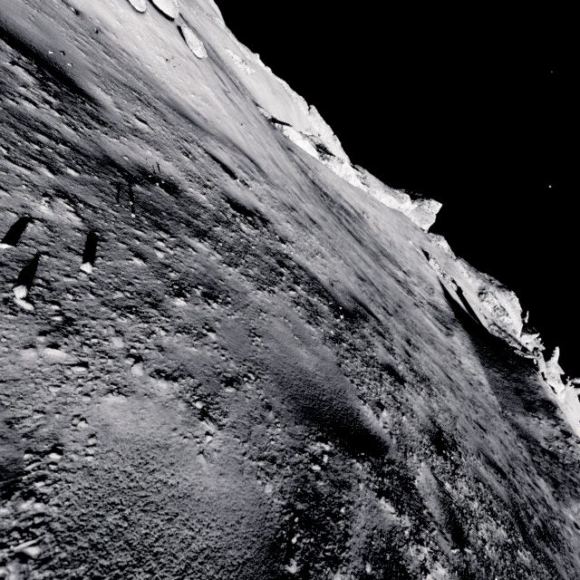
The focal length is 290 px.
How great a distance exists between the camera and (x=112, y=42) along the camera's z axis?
4.70 m

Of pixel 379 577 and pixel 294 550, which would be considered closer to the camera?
pixel 294 550

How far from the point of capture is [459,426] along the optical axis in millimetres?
5648

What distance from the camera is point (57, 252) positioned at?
54.2 inches

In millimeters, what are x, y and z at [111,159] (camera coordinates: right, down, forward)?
(-1474, -1076, 2400)

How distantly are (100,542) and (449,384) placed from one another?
32.0ft

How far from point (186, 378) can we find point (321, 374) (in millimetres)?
1367

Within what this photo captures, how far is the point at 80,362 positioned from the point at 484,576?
339cm

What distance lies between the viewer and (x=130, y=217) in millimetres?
2023

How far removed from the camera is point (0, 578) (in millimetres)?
664

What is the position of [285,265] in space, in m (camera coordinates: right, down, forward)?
(-0.07, -0.32, 3.92)

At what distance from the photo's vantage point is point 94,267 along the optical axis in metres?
1.48

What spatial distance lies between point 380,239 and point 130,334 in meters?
26.4

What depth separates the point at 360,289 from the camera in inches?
276

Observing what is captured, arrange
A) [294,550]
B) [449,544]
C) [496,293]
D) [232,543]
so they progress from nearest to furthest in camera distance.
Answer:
[232,543] < [294,550] < [449,544] < [496,293]

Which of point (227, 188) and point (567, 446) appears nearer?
point (227, 188)

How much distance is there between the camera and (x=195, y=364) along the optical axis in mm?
1527

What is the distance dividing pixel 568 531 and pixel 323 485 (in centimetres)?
1110

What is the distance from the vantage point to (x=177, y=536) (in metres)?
0.96

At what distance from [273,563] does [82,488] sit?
76 centimetres

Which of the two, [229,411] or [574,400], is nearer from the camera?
[229,411]

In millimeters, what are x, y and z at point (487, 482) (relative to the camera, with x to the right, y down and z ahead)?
(3019, 2949, 4441)

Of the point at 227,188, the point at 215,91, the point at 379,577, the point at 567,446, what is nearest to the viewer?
the point at 379,577
